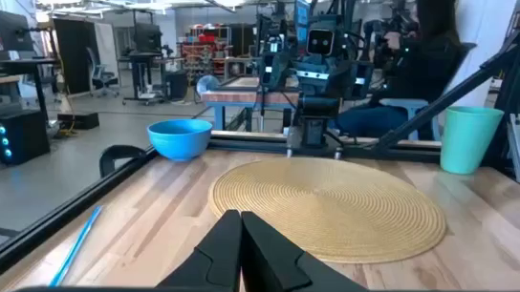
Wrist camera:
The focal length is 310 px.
> Looking at this photo's reflection in a mirror, which side of the picture is the blue bowl seen at (179, 136) on, left or right?
1) right
2) left
1
> With columns numbered from the left edge, is the column shift that would bring the green cup to the centre negative or positive?
1) positive
2) negative
2
